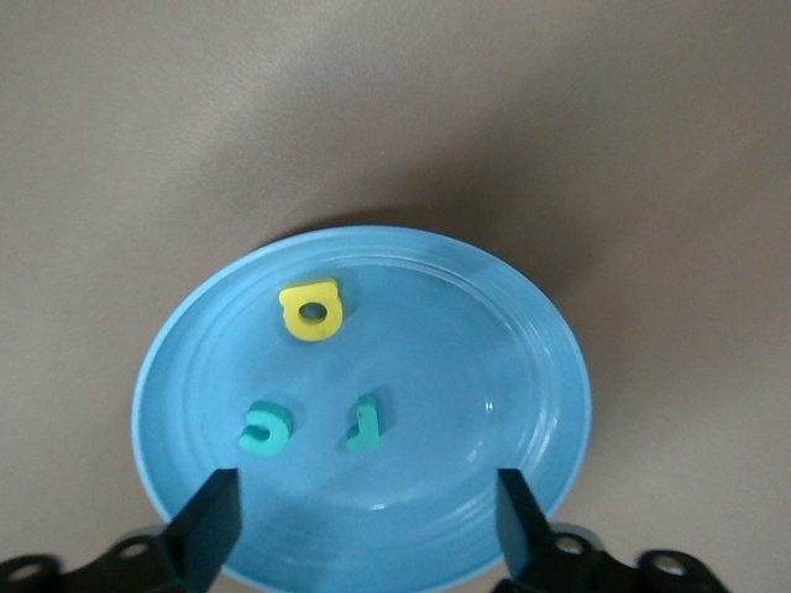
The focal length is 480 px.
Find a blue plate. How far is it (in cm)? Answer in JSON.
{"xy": [519, 334], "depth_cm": 20.7}
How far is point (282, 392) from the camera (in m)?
0.215
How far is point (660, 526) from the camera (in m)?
0.274
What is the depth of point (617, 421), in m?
0.245
